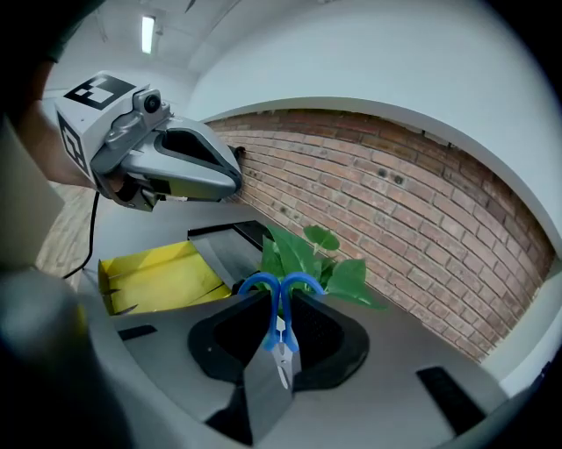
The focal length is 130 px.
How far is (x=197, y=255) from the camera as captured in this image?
0.31 m

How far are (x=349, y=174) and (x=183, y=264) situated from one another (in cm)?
64.0

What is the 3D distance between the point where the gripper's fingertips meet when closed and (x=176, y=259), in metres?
0.31

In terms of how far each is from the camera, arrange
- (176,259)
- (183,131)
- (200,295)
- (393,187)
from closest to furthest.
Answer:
(183,131) → (200,295) → (176,259) → (393,187)

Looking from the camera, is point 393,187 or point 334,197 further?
point 334,197

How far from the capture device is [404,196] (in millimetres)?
378

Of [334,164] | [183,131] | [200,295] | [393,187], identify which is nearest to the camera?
[183,131]

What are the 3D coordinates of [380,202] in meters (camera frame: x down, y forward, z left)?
(-0.095, 0.436, -0.370)

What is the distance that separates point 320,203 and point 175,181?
1.877ft

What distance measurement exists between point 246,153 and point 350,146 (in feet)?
2.36

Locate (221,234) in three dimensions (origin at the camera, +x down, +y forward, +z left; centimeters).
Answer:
(2.2, 36.5, 17.6)

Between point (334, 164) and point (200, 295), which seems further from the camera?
point (334, 164)

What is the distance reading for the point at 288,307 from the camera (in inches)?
3.99

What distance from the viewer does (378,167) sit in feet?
1.38

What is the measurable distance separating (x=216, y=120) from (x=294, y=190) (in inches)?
56.36

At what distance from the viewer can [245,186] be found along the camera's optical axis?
92.5 centimetres

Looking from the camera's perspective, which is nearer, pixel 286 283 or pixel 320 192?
pixel 286 283

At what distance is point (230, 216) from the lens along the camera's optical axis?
595 millimetres

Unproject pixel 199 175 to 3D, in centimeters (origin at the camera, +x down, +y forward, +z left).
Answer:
(-4.5, 10.3, 7.3)

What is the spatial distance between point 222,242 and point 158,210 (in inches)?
13.17

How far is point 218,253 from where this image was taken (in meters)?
0.30

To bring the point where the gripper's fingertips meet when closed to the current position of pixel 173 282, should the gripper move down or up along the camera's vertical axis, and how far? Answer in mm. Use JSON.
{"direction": "down", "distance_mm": 64}

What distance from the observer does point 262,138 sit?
2.553 feet

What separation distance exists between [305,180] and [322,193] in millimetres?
116

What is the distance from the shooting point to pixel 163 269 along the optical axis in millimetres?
233

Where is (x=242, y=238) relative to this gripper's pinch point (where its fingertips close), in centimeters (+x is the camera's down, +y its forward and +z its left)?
(-1.7, 27.9, 11.1)

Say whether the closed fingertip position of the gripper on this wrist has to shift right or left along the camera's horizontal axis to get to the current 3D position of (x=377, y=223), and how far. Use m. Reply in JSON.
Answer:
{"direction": "right", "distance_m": 0.370}
